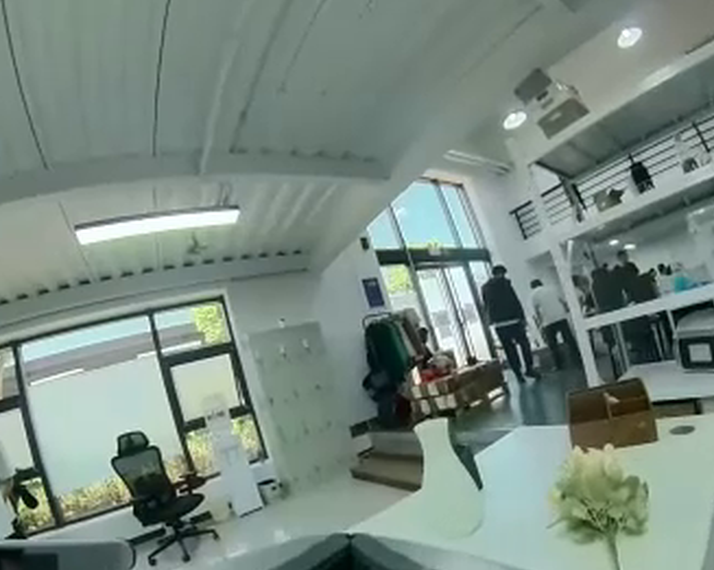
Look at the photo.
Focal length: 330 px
(1) What distance separates the spot at (228, 234) from the camera?
Solution: 3.41 m.
(2) The vase @ (455, 475) is how far from the camera?
Solution: 0.47 m.
(3) Could you estimate how much farther the spot at (468, 265) is from the camera than the spot at (324, 448)?
Solution: 3.18 m.
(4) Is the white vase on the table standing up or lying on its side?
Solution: Standing upright
(5) quick q: the spot at (160, 212) under 1 m from the cam?
Solution: No.
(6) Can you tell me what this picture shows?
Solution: It's a tilted view of a bright, high-ceilinged workspace with a white table in front, an office chair by the windows, a rack of clothes, and several people standing in the background.
